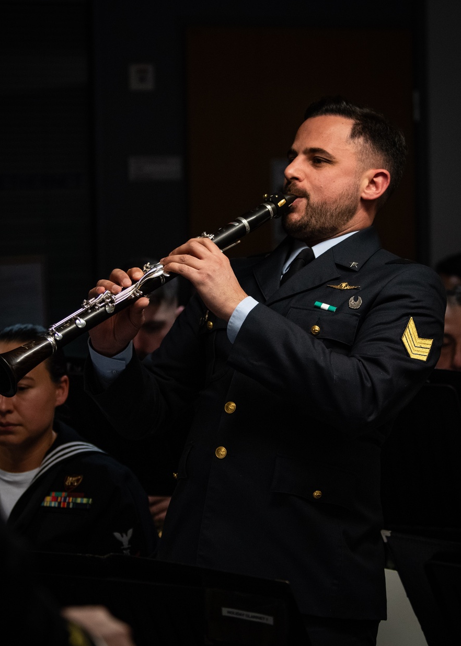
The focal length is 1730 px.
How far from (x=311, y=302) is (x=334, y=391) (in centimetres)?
55

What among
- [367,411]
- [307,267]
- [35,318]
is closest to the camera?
[367,411]

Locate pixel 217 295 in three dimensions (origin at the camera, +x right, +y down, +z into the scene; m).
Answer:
(-0.03, -0.05, 3.32)

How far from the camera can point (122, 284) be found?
3719 mm

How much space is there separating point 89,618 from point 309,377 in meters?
1.14

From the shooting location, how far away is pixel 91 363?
12.3 ft

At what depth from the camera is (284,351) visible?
3177 mm

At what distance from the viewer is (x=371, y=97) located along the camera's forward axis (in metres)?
9.86

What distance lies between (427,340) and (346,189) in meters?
0.51

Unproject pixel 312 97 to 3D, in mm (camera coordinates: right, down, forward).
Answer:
(467, -1277, 9810)

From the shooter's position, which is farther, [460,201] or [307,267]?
[460,201]

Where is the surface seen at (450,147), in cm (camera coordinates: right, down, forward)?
(128, -102, 1004)

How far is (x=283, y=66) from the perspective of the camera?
973 cm

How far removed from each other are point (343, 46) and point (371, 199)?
20.2ft

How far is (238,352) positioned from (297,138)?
834 millimetres

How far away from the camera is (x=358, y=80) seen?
987 centimetres

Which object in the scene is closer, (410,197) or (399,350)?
(399,350)

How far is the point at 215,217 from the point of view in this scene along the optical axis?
960 centimetres

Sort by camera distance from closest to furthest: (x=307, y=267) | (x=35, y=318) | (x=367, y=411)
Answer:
(x=367, y=411), (x=307, y=267), (x=35, y=318)

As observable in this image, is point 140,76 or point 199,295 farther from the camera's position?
point 140,76

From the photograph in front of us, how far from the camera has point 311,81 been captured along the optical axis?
385 inches

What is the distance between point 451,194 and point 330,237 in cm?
633

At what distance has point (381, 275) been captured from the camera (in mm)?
3611
